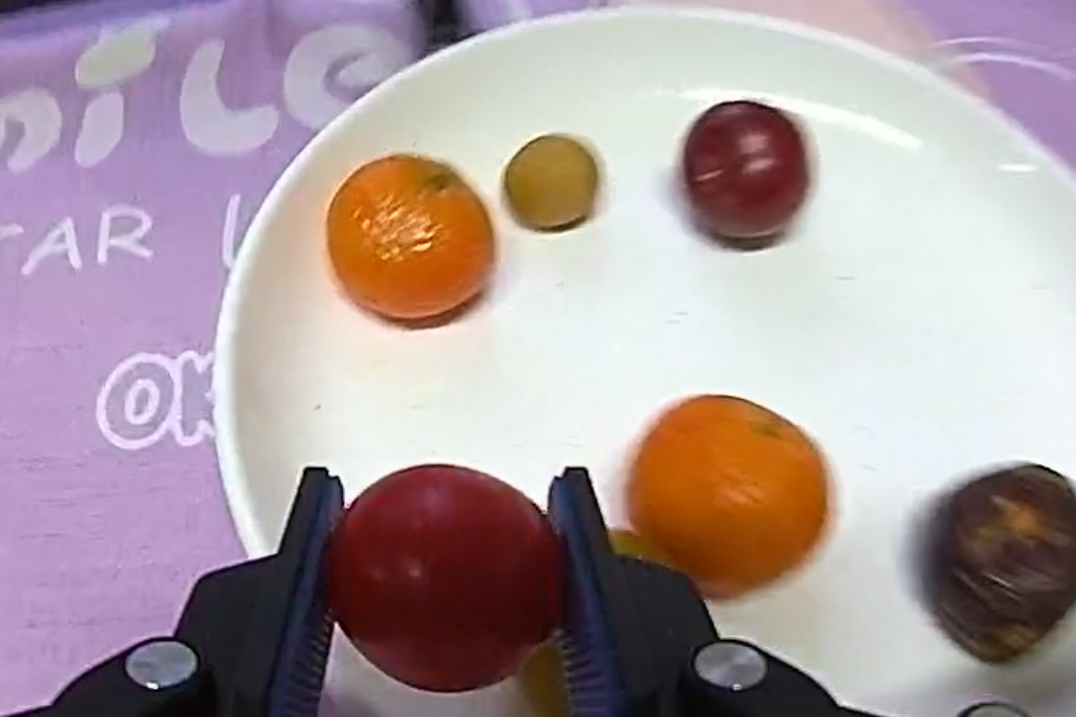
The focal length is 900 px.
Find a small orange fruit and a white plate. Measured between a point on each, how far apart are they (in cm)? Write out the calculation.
Small orange fruit: at (409, 234), depth ≈ 21.8 cm
White plate: at (952, 313), depth ≈ 23.1 cm
Difference in the image plane ≈ 15.8 cm
Depth difference = 23.1 - 21.8 = 1.3 cm
Straight-line distance = √(difference in the image plane² + depth difference²) = √(15.8² + 1.3²) = 15.9 cm
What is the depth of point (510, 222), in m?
0.257
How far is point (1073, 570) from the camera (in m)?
0.155
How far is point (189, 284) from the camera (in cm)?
24.6
